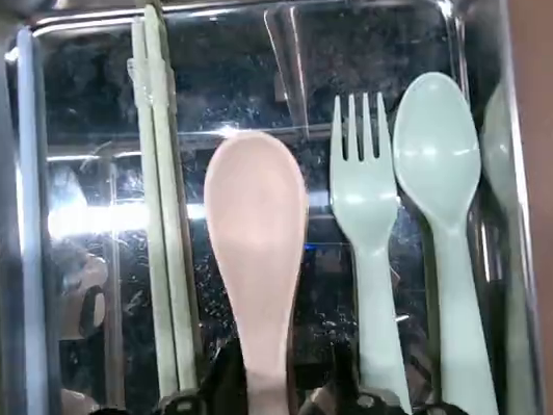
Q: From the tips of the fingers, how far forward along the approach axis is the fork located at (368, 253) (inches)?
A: 0.2 in.
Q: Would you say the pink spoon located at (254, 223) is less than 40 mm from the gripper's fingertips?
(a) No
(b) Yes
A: (a) No
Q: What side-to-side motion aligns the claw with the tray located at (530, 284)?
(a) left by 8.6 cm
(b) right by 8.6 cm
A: (b) right by 8.6 cm
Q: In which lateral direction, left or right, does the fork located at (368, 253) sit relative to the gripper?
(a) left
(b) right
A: (b) right
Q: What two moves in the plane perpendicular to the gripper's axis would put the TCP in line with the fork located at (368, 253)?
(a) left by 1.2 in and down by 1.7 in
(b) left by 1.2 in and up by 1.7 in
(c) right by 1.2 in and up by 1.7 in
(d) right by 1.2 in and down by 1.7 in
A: (c) right by 1.2 in and up by 1.7 in
